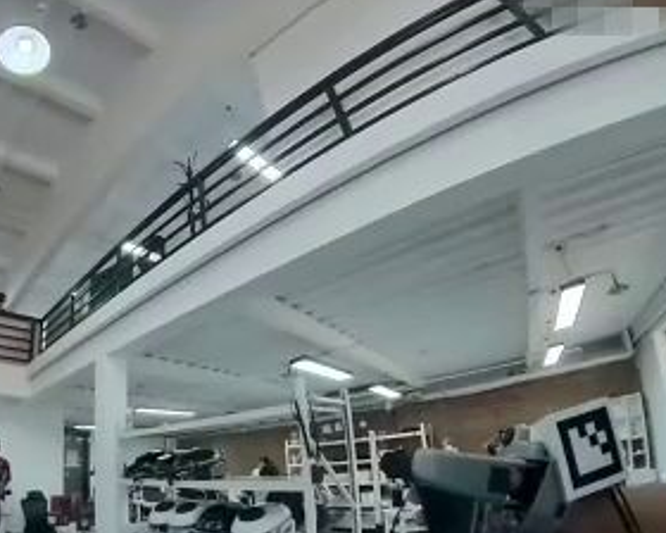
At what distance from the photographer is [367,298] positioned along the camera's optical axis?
3.53 metres

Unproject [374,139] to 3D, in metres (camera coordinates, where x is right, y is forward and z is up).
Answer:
(0.242, 2.102, 0.676)

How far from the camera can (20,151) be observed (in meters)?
4.66

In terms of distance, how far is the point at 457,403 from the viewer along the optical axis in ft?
21.37

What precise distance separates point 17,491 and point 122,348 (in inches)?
164.52

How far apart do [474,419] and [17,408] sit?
8078 mm

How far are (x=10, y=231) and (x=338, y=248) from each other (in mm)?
7343

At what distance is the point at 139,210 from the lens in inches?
242.60

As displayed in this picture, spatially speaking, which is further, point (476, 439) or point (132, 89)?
point (476, 439)

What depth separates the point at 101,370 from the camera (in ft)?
9.22

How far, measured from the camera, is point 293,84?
324.5cm

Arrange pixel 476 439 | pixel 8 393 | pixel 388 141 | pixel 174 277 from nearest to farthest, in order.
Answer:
pixel 388 141 < pixel 174 277 < pixel 8 393 < pixel 476 439

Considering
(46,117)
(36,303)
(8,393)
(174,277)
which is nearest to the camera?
(174,277)

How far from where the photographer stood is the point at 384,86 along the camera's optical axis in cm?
278.8

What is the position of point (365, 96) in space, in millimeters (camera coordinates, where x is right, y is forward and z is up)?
(289, 2833, 1238)

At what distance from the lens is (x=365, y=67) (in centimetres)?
289.9

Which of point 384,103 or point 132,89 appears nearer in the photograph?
point 384,103

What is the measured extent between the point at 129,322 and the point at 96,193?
2.82 meters

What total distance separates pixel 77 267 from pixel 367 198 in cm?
731.7

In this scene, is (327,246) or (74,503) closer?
(327,246)

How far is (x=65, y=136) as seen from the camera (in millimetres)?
4952

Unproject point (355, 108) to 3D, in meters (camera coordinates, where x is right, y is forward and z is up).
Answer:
(0.200, 2.670, 1.084)

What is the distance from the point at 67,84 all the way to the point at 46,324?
3.83 m
